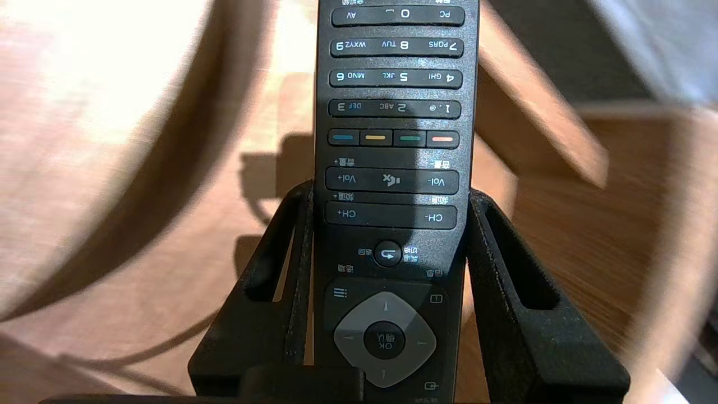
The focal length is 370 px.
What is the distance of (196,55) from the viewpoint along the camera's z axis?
177 millimetres

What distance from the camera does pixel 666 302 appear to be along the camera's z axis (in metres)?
0.14

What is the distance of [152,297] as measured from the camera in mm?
194

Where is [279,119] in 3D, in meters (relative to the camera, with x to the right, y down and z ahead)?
(-0.042, -0.044, 0.191)

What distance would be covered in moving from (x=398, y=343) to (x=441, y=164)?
4.4 cm

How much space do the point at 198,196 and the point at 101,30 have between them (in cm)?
8.6

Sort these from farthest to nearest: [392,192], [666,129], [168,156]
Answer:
[168,156]
[666,129]
[392,192]

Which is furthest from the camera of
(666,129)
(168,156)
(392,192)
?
(168,156)

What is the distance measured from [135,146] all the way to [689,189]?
23.2cm

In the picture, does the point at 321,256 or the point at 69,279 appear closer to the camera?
the point at 321,256

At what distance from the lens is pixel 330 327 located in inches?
3.55

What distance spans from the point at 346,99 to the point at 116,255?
16.6cm

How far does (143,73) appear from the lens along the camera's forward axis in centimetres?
17.4

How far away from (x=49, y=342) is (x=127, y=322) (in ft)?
0.13

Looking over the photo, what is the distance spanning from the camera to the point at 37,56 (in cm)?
16.3

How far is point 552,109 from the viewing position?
15.3 cm

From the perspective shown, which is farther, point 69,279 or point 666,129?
point 69,279

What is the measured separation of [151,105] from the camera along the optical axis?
17.6cm

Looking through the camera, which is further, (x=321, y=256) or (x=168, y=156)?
(x=168, y=156)

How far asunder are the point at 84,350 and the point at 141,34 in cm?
16.7

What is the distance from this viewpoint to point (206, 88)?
0.595 ft

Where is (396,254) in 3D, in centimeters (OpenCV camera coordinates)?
(0.9, 1.2, 8.7)

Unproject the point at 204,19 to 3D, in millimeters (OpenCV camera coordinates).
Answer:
(-75, -88, 174)
